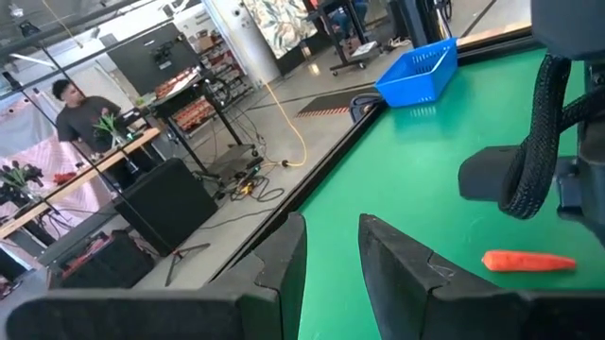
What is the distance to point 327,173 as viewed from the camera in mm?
499

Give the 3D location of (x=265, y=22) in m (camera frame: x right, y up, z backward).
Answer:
(-0.694, 2.610, -5.274)

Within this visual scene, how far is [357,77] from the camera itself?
3774 mm

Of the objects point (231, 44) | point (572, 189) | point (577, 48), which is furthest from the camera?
point (231, 44)

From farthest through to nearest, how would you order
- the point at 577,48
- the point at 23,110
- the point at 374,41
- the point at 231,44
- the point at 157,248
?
the point at 231,44 > the point at 374,41 > the point at 23,110 > the point at 157,248 > the point at 577,48

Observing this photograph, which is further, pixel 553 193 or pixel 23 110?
pixel 23 110

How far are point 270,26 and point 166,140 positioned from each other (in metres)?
3.330

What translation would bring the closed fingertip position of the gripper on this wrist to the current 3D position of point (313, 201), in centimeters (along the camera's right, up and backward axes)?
(0.2, -2.3, -34.3)

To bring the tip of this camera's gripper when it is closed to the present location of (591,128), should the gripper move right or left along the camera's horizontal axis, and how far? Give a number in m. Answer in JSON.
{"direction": "right", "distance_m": 0.135}

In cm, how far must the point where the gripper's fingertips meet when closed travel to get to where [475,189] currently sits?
13.9

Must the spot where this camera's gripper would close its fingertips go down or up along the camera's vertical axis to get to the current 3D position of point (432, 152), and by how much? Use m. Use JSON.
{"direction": "up", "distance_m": 0.047}

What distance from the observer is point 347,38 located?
14.825ft

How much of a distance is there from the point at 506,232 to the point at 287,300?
0.873ft

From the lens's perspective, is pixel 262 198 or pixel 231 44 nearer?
pixel 262 198

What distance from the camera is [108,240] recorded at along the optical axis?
227.6cm

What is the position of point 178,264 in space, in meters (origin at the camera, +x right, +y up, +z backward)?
(-0.936, -0.678, -2.246)

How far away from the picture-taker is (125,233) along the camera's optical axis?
2314 millimetres

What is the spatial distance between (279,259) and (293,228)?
2.1 centimetres

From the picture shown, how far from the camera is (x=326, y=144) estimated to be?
271.9 centimetres

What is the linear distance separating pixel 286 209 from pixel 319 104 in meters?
3.351

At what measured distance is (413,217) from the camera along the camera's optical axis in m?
0.332

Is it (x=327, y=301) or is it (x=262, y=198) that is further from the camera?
(x=262, y=198)

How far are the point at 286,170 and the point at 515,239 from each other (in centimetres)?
245.3

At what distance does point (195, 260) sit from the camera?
218.9cm

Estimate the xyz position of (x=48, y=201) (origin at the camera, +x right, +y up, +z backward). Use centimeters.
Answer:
(-195.0, -21.8, -230.2)

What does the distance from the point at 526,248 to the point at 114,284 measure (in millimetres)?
2676

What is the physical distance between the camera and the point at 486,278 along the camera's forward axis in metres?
0.241
